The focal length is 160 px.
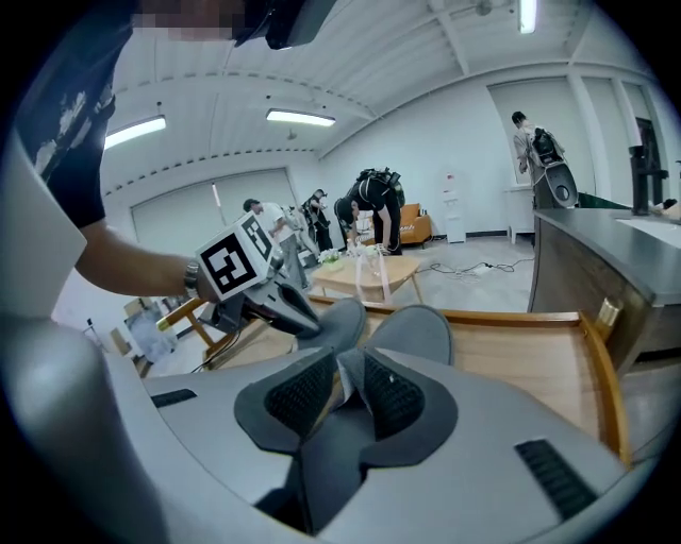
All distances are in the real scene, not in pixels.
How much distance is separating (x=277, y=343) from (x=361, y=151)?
3.902 meters

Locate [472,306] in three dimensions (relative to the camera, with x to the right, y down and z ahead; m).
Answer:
(0.939, 0.269, 1.035)

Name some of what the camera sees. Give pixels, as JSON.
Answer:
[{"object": "wooden table", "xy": [521, 361]}]

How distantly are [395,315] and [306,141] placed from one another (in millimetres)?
4293

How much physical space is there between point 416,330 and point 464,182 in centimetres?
306.5

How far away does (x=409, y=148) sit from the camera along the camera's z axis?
2.421 m

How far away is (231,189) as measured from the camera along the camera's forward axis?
2.685 m

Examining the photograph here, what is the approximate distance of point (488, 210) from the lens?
6.689ft

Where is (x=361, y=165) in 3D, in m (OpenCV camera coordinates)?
(0.266, -2.353, 3.189)

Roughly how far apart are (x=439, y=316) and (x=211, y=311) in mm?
306

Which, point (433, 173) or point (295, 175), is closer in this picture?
point (433, 173)

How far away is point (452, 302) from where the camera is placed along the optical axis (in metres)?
1.177

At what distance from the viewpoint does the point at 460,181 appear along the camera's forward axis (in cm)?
214.9

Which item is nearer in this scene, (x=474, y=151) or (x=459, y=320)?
(x=459, y=320)

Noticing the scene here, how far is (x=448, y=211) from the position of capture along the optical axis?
90.12 inches

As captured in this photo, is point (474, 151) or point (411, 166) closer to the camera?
point (474, 151)

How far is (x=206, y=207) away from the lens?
2410 mm

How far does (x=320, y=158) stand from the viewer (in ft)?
12.355
